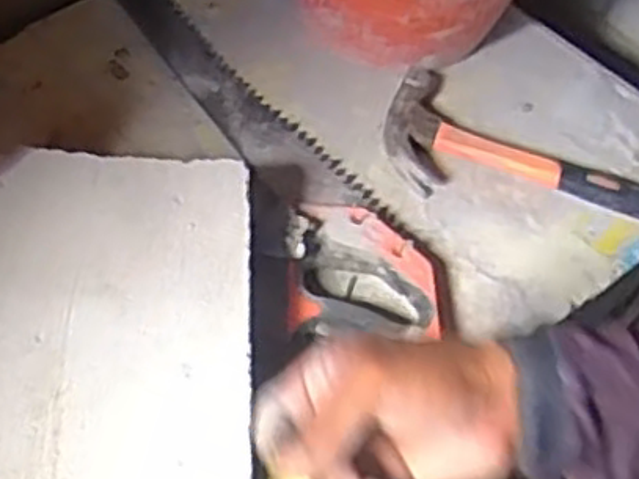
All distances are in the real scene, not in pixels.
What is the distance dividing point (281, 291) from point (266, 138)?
0.544 ft

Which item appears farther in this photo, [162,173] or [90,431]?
[162,173]

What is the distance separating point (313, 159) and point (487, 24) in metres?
0.209

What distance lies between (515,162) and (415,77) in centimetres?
12.6

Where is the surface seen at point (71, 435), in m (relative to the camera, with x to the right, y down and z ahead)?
(-0.160, 0.127, 0.593)

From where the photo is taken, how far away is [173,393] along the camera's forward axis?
615 millimetres

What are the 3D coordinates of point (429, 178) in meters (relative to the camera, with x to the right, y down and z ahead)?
(0.092, -0.054, 0.834)

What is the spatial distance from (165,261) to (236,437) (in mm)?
136

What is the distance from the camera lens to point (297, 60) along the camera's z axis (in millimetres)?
908

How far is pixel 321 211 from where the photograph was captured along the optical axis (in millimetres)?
786

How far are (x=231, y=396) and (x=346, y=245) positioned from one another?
0.634 feet

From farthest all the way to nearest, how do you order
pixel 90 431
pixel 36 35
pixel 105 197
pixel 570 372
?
pixel 36 35 > pixel 105 197 > pixel 90 431 > pixel 570 372

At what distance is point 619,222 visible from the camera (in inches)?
32.76

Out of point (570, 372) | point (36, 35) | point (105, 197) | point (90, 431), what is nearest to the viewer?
point (570, 372)

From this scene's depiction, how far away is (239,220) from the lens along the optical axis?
0.690 m

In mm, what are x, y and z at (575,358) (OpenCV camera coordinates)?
(112, 53, 455)

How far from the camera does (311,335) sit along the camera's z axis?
71.8 centimetres

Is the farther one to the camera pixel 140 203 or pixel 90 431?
pixel 140 203

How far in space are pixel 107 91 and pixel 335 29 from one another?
0.733 ft

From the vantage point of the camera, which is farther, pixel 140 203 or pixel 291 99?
pixel 291 99

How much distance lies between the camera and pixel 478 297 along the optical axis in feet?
2.568

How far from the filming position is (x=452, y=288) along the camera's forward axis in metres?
0.783

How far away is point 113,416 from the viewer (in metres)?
0.604
